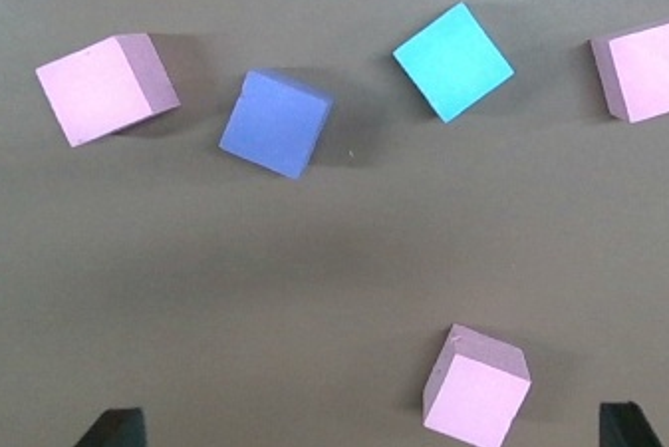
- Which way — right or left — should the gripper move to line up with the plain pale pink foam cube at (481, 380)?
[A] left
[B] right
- [B] right
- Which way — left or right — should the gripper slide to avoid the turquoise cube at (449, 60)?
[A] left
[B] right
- [A] left
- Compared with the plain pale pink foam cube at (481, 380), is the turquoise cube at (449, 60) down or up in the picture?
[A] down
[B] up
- [B] up
